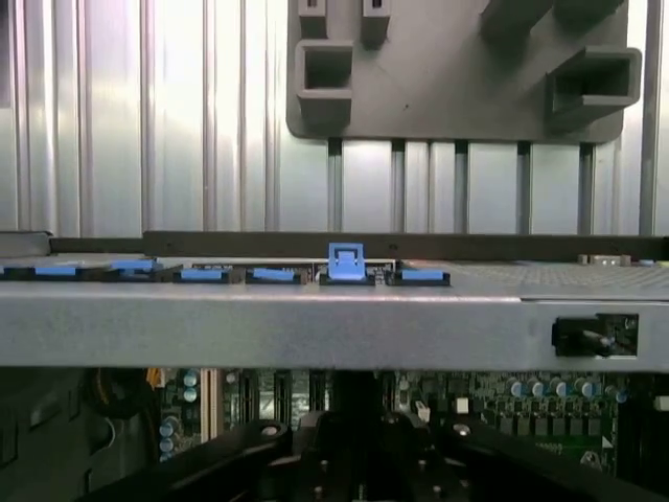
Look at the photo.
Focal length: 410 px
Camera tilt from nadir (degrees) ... 3
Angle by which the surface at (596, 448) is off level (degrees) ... 3
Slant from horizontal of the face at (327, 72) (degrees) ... 79
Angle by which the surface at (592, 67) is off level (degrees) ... 83
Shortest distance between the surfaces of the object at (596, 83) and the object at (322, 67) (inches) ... 4.6
